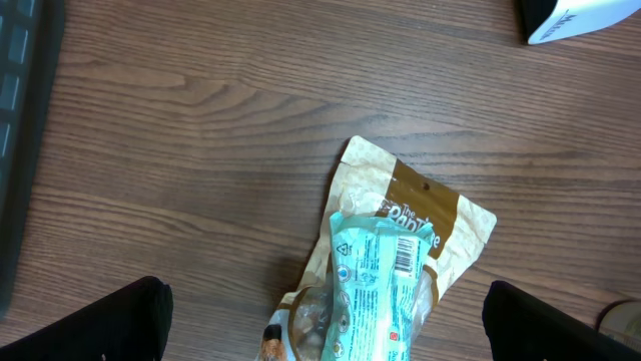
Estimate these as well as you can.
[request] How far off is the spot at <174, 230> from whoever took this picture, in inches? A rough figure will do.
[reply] 12 in
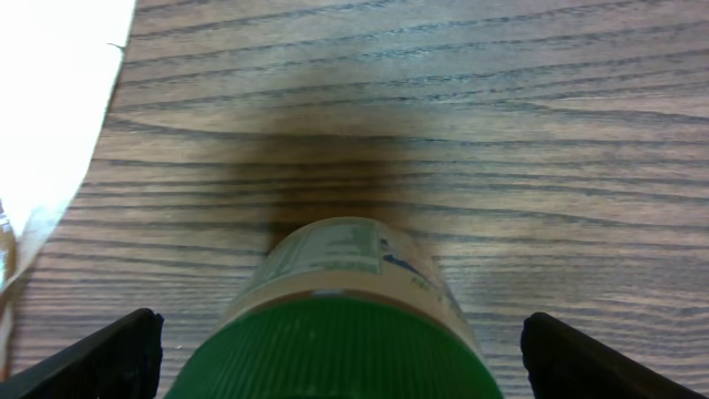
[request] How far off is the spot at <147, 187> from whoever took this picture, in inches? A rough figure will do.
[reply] 5 in
